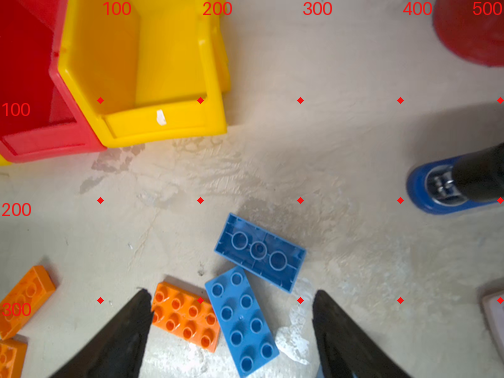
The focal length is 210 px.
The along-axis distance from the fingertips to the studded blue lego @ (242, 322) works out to 1.4 inches.
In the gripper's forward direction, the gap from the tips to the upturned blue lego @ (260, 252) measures 2.7 inches.
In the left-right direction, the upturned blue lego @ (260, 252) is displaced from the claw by 1.0 inches right.
